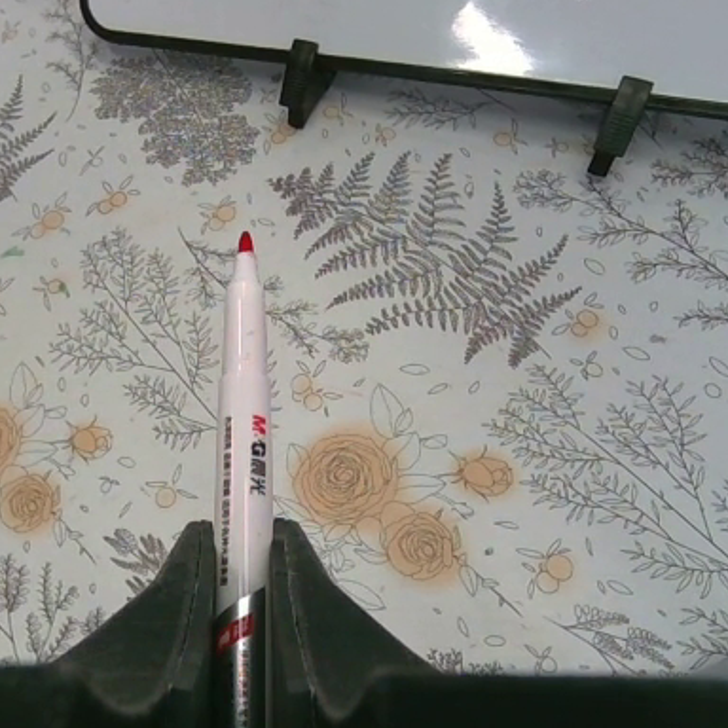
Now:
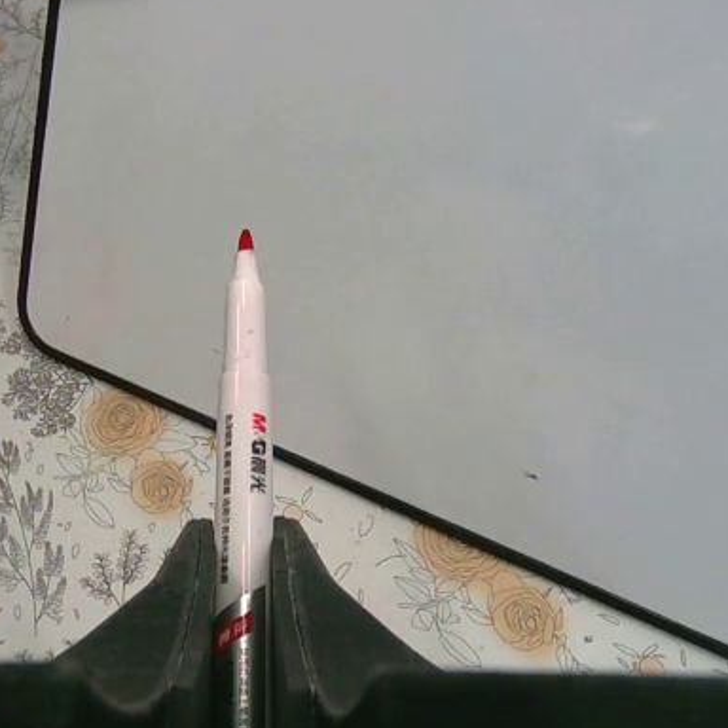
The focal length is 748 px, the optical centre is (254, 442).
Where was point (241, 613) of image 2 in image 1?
moved
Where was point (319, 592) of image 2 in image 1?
on the gripper
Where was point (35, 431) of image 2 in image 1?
out of view
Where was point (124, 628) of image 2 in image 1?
on the gripper
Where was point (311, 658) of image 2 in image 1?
on the gripper
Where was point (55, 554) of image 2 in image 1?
out of view
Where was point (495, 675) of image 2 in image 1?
on the gripper
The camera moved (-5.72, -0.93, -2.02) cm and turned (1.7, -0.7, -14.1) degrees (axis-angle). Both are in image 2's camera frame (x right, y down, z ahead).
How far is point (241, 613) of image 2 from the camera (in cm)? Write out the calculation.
Same point in image 1: it moved, so can't triangulate
Depth by eye: about 11.0 cm
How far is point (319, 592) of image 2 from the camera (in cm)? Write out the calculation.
Same point in image 1: it moves with the camera, so can't triangulate
Depth by eye: about 9.9 cm
